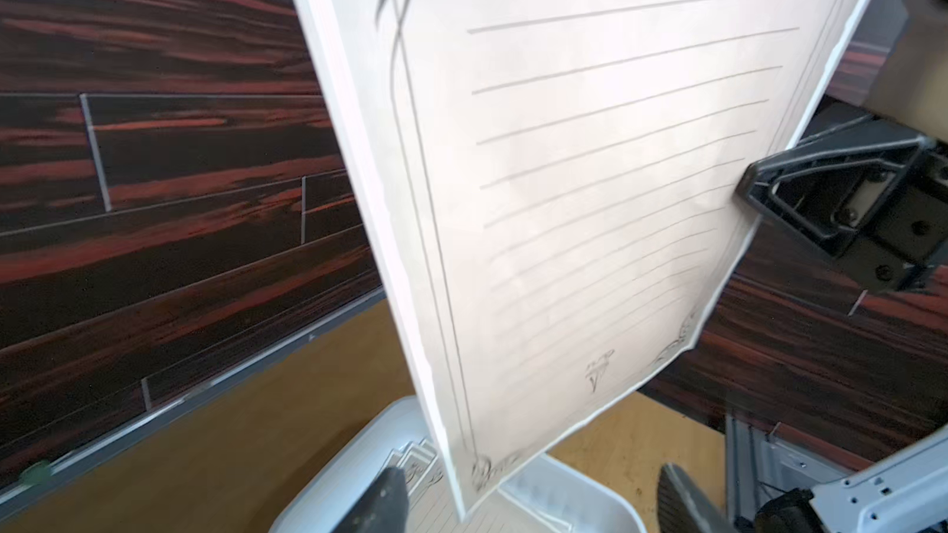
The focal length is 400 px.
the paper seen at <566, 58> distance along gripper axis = 5cm
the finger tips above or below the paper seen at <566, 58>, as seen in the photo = below
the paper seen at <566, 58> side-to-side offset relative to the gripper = right 1cm
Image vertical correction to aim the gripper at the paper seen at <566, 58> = up
